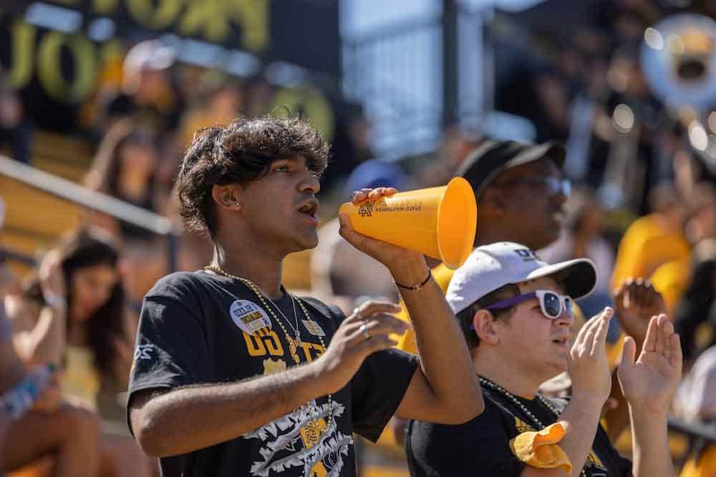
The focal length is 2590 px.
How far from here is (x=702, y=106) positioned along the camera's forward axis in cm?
2777

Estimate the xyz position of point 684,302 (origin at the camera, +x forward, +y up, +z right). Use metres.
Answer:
(15.79, -0.39, 2.00)

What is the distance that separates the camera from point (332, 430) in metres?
6.42

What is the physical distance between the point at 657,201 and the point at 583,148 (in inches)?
129

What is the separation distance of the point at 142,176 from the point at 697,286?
3512 mm

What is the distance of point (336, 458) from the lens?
21.0 ft

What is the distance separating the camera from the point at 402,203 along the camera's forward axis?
6309mm

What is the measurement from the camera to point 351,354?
5.50 meters

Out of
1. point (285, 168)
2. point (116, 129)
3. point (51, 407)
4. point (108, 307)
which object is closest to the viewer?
point (285, 168)

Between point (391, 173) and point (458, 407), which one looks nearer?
point (458, 407)

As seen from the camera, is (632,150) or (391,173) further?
(632,150)

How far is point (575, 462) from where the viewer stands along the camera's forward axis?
6.93 m

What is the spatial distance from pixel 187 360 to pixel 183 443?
310mm

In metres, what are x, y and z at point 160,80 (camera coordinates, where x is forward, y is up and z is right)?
(20.34, 1.24, -1.55)

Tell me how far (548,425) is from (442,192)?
1421 mm

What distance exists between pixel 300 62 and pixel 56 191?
11.7 metres

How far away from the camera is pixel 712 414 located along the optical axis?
11453 mm

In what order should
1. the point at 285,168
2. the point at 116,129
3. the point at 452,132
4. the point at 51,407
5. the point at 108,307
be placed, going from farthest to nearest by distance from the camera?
the point at 452,132 → the point at 116,129 → the point at 108,307 → the point at 51,407 → the point at 285,168

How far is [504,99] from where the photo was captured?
2709cm

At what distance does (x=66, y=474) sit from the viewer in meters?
9.86

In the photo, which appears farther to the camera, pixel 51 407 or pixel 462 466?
pixel 51 407

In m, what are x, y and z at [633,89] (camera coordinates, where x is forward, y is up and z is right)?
(27.72, 1.60, 2.95)

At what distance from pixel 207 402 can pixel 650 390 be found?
8.37ft
